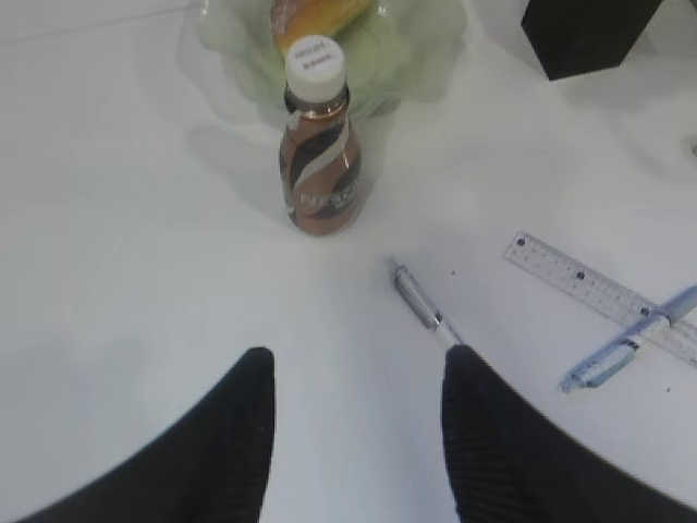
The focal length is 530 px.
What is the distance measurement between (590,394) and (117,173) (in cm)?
39.8

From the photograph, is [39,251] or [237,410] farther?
[39,251]

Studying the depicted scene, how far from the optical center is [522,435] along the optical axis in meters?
0.082

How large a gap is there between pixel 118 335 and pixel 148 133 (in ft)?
0.569

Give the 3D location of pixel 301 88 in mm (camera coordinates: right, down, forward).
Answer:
(-26, -82, 284)

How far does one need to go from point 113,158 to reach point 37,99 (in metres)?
0.094

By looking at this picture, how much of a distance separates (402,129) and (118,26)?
0.281 metres

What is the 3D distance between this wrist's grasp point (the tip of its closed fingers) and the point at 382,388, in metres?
0.264

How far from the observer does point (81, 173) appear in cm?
43.8

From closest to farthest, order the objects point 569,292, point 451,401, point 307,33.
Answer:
point 451,401
point 569,292
point 307,33

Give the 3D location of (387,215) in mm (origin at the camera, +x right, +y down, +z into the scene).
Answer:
(30, -23, 431)

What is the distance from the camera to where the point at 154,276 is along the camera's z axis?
40.4 cm

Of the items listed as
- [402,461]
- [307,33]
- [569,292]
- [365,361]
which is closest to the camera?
[402,461]

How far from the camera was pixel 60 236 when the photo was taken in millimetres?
415

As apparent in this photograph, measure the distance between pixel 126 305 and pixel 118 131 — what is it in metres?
0.156

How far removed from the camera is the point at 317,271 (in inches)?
16.11

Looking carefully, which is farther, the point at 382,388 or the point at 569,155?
the point at 569,155

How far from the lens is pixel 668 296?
408mm

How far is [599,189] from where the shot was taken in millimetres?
445

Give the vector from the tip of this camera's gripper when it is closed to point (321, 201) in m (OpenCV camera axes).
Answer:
(-0.021, -0.061, 0.245)

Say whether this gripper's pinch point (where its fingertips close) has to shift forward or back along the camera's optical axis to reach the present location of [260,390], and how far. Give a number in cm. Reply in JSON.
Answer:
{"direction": "back", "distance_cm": 2.0}

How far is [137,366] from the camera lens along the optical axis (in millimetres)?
377

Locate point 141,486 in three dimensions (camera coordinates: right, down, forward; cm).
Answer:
(-2.6, 3.1, 6.8)

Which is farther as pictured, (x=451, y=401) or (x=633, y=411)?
(x=633, y=411)

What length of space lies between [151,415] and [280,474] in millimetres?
96

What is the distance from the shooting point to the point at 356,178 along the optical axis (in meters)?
0.365

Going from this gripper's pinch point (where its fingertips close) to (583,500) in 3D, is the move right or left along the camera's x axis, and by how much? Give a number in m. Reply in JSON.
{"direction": "right", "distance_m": 0.026}
